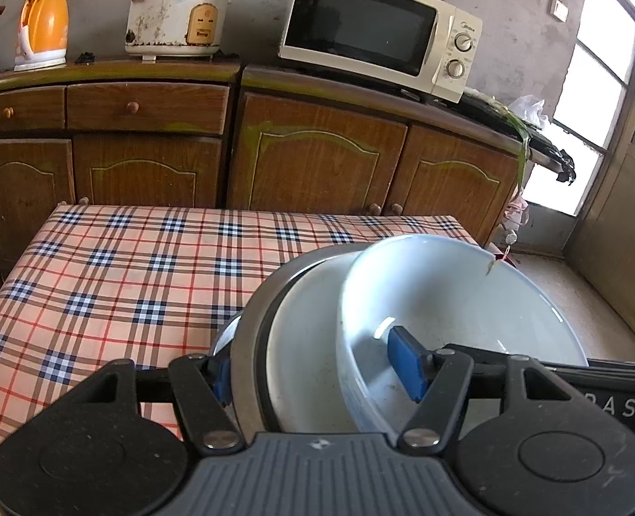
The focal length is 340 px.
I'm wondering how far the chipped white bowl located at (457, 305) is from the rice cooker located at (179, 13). roughly 834 millimeters
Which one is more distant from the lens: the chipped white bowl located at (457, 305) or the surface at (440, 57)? the surface at (440, 57)
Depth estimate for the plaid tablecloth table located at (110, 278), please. roughly 407 millimeters
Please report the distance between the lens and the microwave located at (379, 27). roughly 628 millimeters
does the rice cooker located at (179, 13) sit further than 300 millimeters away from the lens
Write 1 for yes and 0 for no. 1
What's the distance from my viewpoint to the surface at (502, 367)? roughly 91 millimeters
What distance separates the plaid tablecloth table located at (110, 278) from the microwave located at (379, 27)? roughly 729 millimeters
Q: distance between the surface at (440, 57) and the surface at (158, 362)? roughly 829 millimeters
